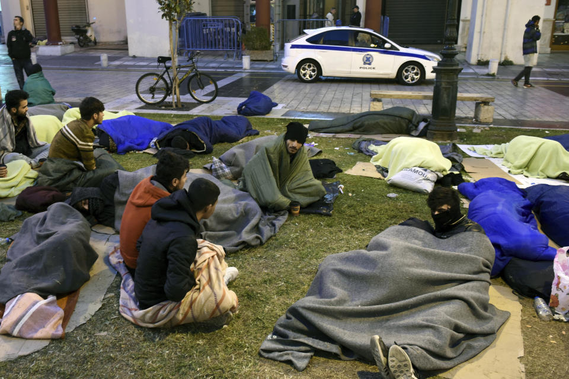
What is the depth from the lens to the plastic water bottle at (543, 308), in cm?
400.8
